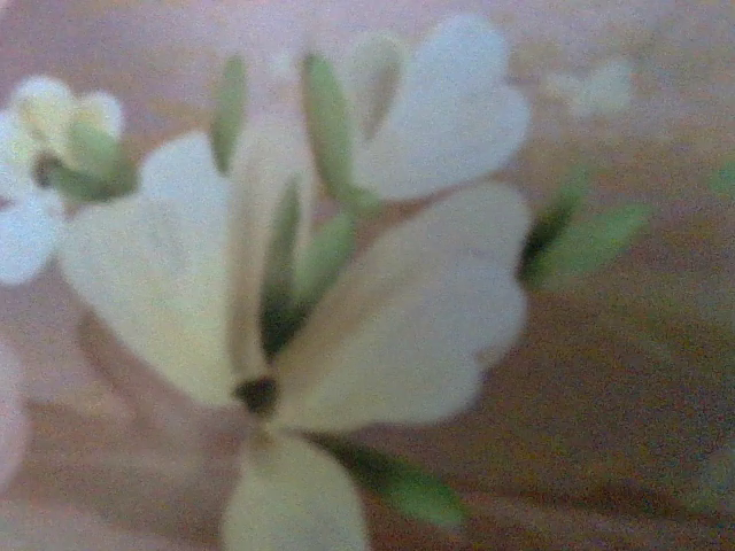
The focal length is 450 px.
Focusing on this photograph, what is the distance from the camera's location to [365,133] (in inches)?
4.36

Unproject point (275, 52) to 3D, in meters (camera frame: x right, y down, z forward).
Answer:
(-0.023, -0.061, 0.121)

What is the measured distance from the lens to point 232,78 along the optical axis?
0.400 ft

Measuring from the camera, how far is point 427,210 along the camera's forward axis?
10.7 centimetres

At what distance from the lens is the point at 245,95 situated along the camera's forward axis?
12.1 centimetres

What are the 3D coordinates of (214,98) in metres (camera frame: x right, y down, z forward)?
(-0.040, -0.049, 0.122)

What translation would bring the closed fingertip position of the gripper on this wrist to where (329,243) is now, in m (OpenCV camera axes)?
(-0.009, -0.043, 0.014)

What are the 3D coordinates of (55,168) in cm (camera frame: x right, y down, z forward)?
(-8.5, -3.0, 12.4)

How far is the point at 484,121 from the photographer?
109 millimetres

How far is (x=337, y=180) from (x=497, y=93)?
45mm

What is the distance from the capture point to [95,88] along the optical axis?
12.5 cm

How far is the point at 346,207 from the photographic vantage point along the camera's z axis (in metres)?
0.109

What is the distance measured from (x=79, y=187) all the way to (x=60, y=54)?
40mm

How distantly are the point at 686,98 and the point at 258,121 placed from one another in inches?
4.12

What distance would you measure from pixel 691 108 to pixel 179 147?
0.416 ft

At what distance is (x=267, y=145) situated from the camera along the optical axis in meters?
0.115

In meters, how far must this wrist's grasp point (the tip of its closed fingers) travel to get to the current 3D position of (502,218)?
0.059

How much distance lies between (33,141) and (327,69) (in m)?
0.085

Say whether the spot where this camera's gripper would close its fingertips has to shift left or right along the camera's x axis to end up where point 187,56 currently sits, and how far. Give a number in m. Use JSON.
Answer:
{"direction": "left", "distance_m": 0.050}

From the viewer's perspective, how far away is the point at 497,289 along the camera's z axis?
0.335ft
